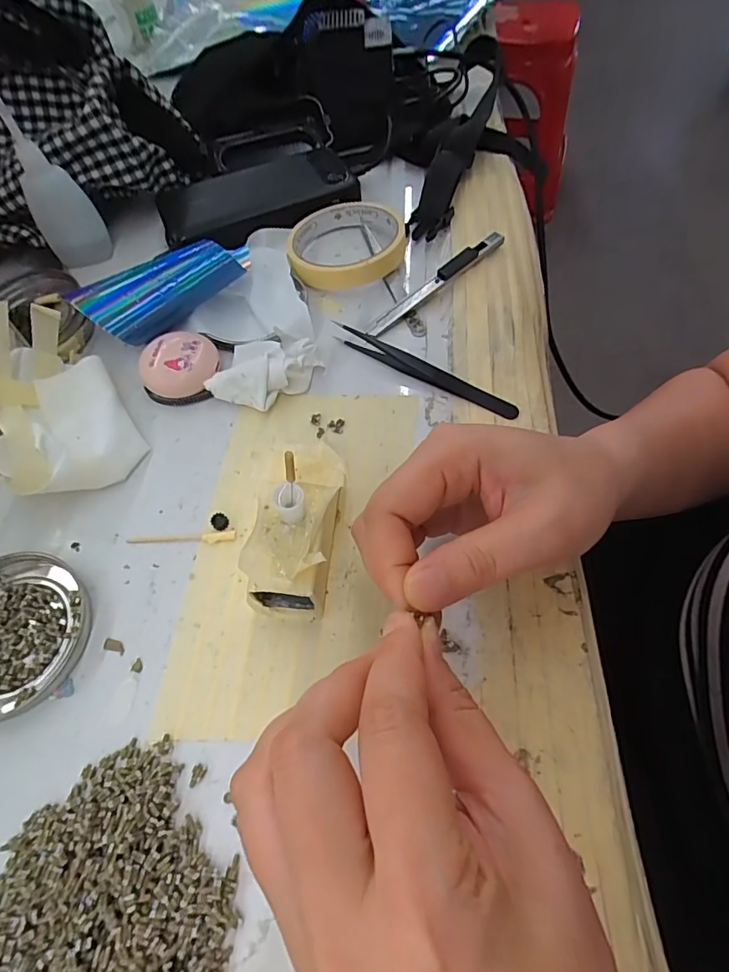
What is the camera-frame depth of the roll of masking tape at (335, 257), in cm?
36.5
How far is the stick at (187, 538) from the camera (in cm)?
26.1
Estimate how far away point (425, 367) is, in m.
0.300
